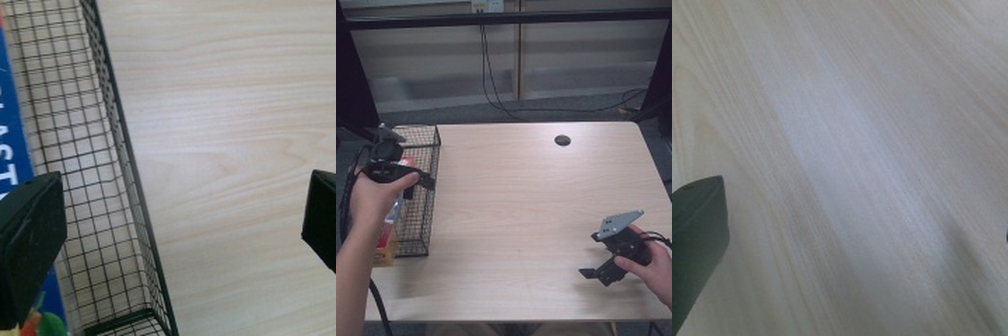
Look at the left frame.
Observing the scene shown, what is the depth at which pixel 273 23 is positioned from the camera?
1.029 feet

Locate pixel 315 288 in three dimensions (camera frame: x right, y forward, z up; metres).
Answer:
(0.135, 0.283, -0.111)

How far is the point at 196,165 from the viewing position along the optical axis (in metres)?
0.27

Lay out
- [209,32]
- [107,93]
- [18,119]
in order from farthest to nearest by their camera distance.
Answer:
1. [209,32]
2. [107,93]
3. [18,119]

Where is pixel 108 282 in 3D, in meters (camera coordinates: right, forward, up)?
(-0.048, 0.241, -0.091)

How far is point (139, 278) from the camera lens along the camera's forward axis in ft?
0.81

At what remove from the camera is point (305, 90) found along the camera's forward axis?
0.31 m

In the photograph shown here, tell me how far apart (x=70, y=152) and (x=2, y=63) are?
0.330 ft

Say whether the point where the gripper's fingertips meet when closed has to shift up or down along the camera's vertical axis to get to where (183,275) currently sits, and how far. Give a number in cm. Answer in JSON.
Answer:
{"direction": "down", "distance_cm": 8.3}

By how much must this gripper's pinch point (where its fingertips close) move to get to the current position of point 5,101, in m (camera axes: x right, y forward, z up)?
(-0.086, 0.034, 0.041)

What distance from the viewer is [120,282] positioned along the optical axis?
244 millimetres

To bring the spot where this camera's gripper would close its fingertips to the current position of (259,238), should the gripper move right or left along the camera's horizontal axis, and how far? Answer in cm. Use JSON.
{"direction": "right", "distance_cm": 7.7}

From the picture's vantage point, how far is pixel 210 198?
27.1 centimetres

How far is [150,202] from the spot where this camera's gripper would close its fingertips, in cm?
14.6

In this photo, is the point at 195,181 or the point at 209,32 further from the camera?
the point at 209,32

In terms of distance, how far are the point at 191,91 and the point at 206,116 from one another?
0.03 m

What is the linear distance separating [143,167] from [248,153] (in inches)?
3.93

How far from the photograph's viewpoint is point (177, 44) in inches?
11.16

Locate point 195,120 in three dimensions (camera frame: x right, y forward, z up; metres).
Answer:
(0.024, 0.277, 0.043)

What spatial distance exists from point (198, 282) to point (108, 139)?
0.14 metres

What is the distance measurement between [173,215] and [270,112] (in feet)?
0.45

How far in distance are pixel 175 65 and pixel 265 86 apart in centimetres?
9.1

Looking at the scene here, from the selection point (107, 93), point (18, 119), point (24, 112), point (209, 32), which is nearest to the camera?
point (18, 119)

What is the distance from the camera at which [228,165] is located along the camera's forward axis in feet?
0.92

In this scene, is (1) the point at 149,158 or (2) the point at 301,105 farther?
(2) the point at 301,105

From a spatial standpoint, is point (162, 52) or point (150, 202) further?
point (162, 52)

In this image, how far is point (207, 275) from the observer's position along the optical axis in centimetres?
26.1
